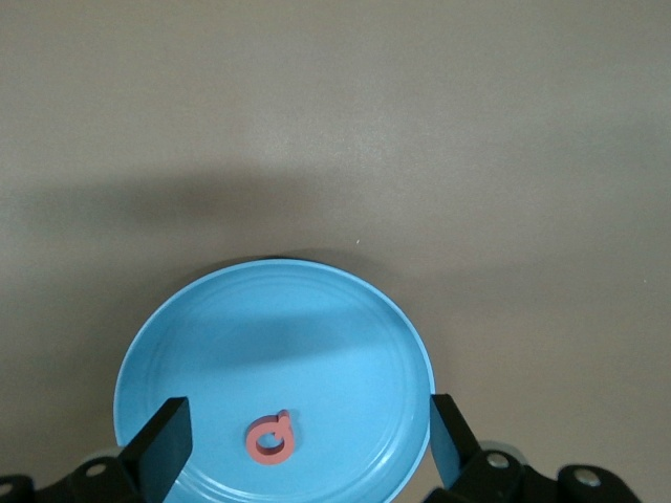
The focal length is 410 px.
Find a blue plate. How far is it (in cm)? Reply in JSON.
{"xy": [264, 337], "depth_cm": 26.0}
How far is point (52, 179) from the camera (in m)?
0.236
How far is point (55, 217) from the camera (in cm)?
23.9
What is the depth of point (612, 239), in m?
0.281
